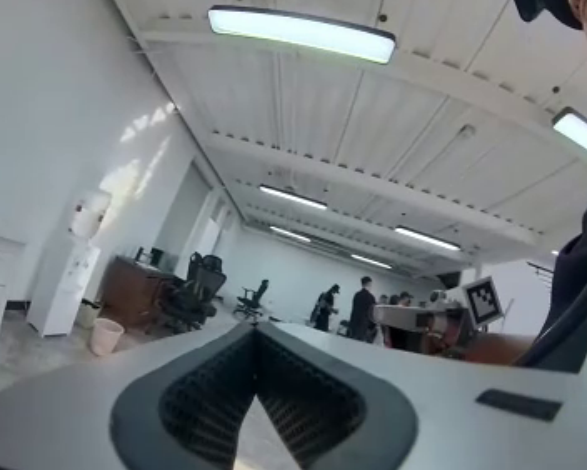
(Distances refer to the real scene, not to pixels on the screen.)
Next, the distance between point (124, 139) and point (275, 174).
Roughly 2.55m in a straight line.
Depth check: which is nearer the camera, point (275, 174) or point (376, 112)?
Closer: point (376, 112)
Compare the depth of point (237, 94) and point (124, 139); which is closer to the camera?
Point (124, 139), it seems.
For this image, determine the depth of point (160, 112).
Estimated at 2.59m.
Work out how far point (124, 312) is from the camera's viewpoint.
It's 2.45m away.
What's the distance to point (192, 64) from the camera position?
Close to 2.15m.
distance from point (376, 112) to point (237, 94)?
Looks like 1.52m.
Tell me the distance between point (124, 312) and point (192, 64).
That's roughly 2.90m.
